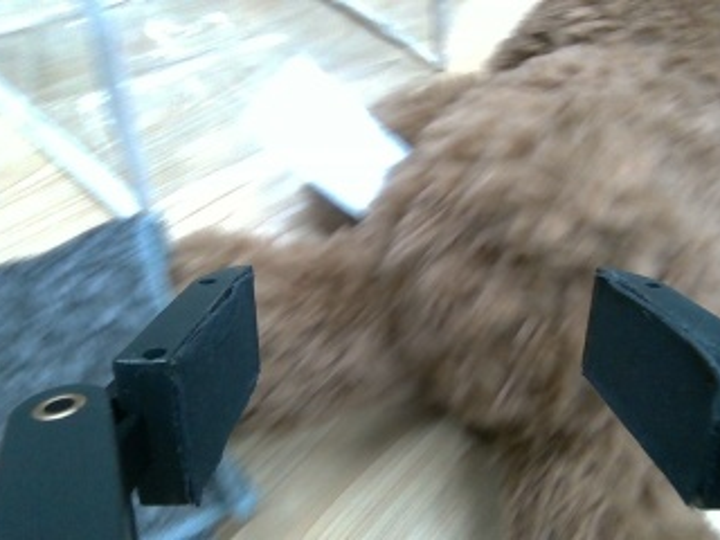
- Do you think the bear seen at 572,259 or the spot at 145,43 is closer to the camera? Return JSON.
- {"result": "bear seen at 572,259"}
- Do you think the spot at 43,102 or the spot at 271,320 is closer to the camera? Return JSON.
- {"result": "spot at 271,320"}
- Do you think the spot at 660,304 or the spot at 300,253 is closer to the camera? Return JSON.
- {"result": "spot at 660,304"}
